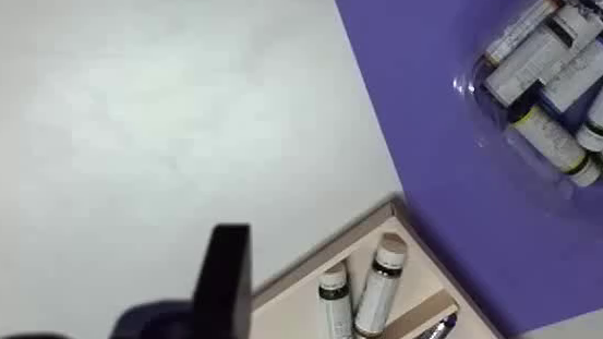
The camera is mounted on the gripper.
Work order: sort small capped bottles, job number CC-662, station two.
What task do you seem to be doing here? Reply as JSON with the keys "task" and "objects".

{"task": "moving small bottles between a clear container and a wooden box", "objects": ["small bottles", "clear container", "wooden box"]}

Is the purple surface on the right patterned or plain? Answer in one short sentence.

The purple surface is plain, with no printed pattern.

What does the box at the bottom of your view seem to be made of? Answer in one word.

Wood

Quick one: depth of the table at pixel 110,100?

58.5 cm

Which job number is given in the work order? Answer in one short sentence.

The job number is CC-662.

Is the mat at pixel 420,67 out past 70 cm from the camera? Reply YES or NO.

NO

